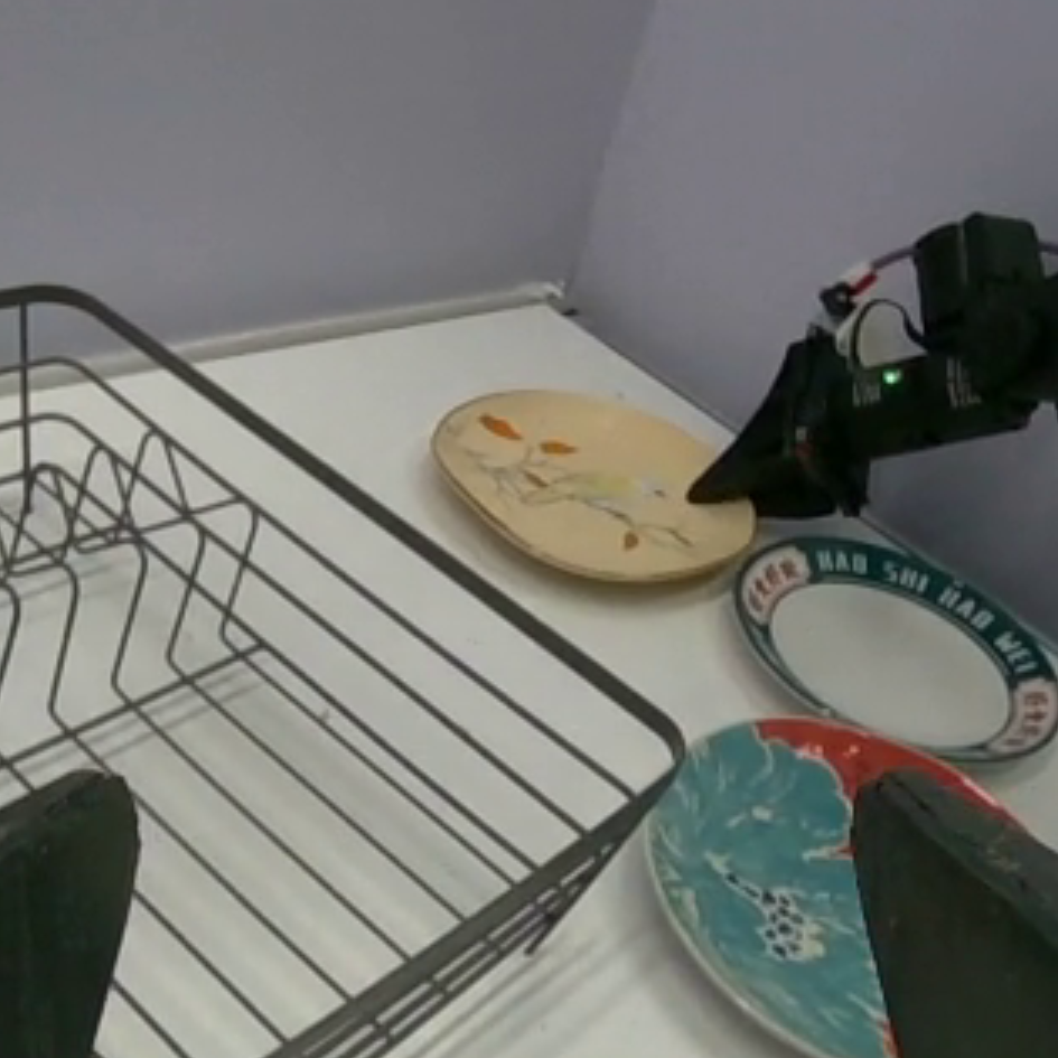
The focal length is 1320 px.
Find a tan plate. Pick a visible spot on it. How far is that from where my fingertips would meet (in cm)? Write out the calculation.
Where the fingertips would meet: pixel (492, 787), depth ≈ 14.9 cm
Tan plate: pixel (576, 475), depth ≈ 84.0 cm
Forward = object depth - fingertip depth = 84.0 - 14.9 = 69.1 cm
Right of the fingertips ≈ 2.6 cm
Down from the fingertips ≈ -12.4 cm
Total distance = √(forward² + right² + down²) = √(69.1² + 2.6² + (-12.4)²) = 70.3 cm
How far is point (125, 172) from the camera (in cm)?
76.4
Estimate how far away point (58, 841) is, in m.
0.128
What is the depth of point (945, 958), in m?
0.118
